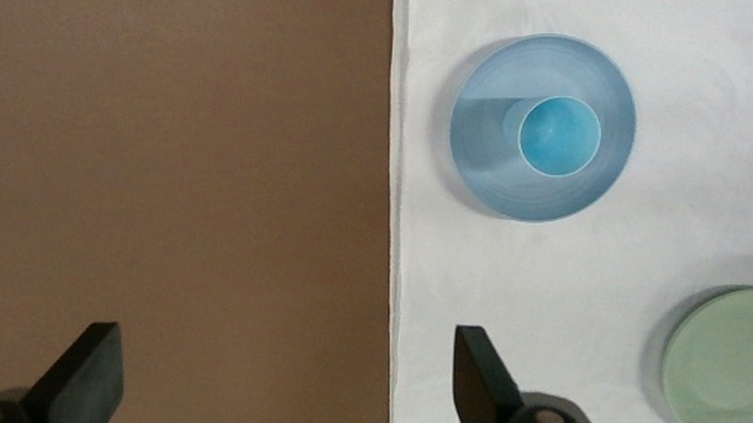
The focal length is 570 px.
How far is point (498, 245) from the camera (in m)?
0.629
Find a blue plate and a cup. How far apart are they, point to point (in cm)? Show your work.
Blue plate: at (543, 64), depth ~ 59.4 cm
Cup: at (553, 132), depth ~ 57.8 cm
Offset in the image plane ~ 7.1 cm
Depth offset = 59.4 - 57.8 = 1.6 cm
Total distance = sqrt(offset in the image plane**2 + depth offset**2) = sqrt(7.1**2 + 1.6**2) = 7.3 cm
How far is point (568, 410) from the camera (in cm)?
10.9
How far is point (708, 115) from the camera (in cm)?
60.9
